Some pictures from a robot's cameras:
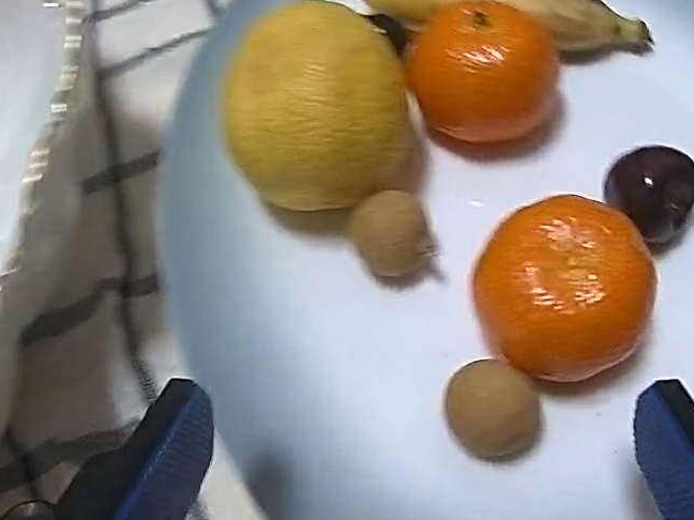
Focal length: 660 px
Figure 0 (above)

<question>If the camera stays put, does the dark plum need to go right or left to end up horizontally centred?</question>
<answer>Left</answer>
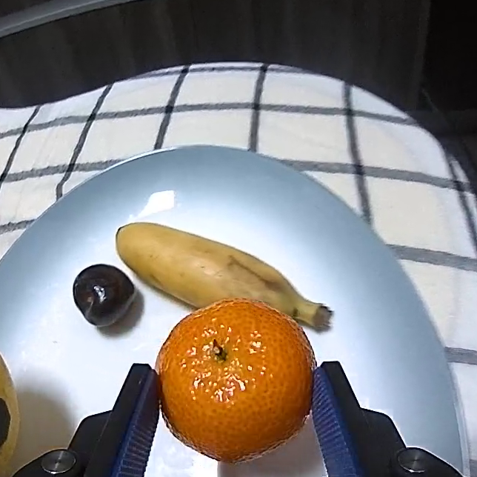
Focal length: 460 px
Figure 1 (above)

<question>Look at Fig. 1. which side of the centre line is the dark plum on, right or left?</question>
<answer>Left</answer>
